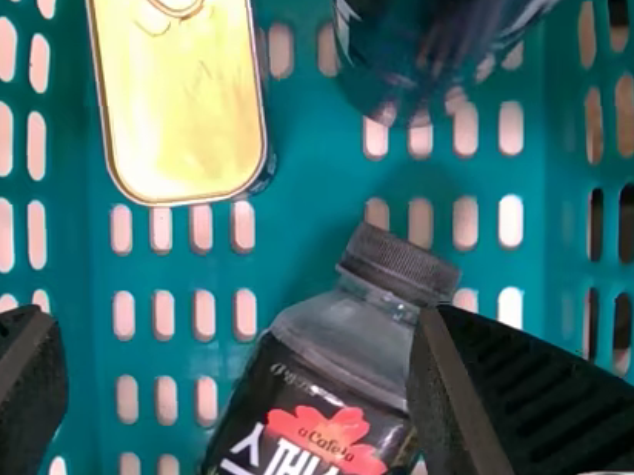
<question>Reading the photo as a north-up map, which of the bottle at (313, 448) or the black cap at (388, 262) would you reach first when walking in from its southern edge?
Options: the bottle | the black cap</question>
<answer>the bottle</answer>
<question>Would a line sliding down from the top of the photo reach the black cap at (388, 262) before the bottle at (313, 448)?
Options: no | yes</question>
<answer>yes</answer>
